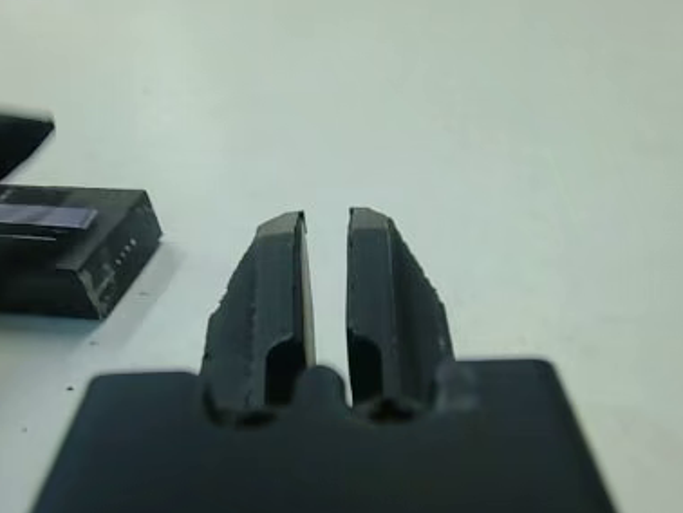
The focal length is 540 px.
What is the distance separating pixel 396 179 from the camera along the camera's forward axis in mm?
276

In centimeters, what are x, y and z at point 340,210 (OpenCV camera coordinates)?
(0.0, -2.2, 25.7)

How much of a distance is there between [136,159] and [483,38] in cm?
30.0

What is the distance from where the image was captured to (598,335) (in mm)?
182

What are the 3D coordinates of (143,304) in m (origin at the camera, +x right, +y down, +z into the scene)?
(-0.080, 0.019, 0.216)

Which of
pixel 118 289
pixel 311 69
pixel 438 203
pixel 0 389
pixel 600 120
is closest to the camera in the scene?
pixel 0 389

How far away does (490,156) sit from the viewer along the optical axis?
28.6cm

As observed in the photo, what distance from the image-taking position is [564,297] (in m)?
0.198

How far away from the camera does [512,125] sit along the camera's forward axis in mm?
313

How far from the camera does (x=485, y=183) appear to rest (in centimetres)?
26.5

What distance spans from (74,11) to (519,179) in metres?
0.668

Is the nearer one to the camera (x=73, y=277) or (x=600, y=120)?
(x=73, y=277)

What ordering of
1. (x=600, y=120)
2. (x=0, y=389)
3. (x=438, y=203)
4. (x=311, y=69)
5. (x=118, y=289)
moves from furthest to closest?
(x=311, y=69) > (x=600, y=120) > (x=438, y=203) > (x=118, y=289) > (x=0, y=389)

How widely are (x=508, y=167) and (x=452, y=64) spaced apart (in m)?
0.162

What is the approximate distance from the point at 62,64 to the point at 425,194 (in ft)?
1.370

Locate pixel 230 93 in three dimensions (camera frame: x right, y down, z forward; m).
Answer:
(-0.083, -0.123, 0.399)

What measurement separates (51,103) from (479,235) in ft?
1.181

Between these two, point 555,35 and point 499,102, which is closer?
point 499,102

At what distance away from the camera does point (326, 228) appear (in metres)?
0.246

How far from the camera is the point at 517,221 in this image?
238 millimetres

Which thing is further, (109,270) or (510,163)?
(510,163)

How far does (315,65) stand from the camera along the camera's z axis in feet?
1.407

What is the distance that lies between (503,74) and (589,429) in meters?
0.289
